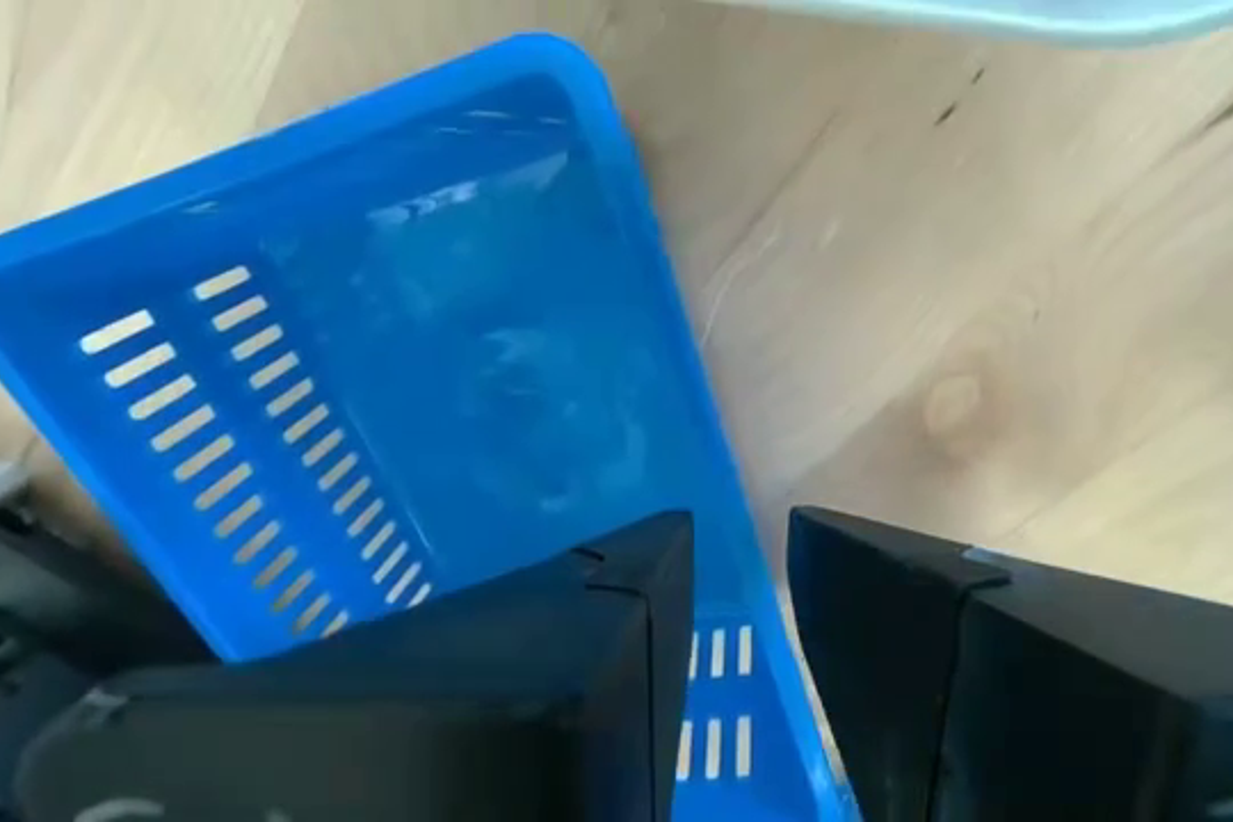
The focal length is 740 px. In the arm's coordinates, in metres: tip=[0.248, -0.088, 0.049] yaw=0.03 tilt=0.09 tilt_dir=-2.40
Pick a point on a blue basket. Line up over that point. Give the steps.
Blue basket: at (384, 391)
Going straight down, the gripper lands at: (729, 405)
Offset right in the image ≈ -0.083 m
Offset up in the image ≈ -0.003 m
Image right, in the arm's axes = (cos(yaw), sin(yaw)) = (cos(0.03), sin(0.03)) = (1.000, 0.030)
Image up, in the arm's axes = (-sin(yaw), cos(yaw)) = (-0.030, 1.000)
Move = offset right × image right + offset up × image up = -0.083 × (1.000, 0.030) + (-0.003) × (-0.030, 1.000) = (-0.083, -0.005) m
Target = tip + move = (0.248, -0.088) + (-0.083, -0.005) = (0.165, -0.093) m
Length of the move = √((-0.083)² + (-0.005)²) = 0.083 m
Already lined up (within 0.02 m)? 0.083 ≥ 0.02, so no
